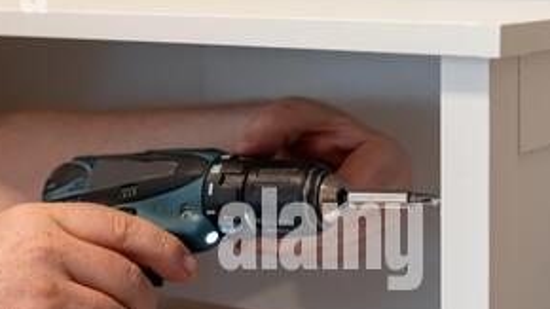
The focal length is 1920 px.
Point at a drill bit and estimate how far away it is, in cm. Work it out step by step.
Location: (391, 198)
Opposite edges: (346, 198), (439, 199)
Size in pixels = sqrt((439 - 346)^2 + (199 - 198)^2) = 93 px
True size ≈ 5.2 cm
Distance from the camera = focal length * true size / size in pixels = 1920 * 5.2 / 93 = 107.4 cm
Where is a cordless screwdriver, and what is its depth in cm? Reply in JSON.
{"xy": [183, 215], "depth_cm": 111.8}
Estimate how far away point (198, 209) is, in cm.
111.1
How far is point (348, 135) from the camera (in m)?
1.215
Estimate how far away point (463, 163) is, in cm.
99.3
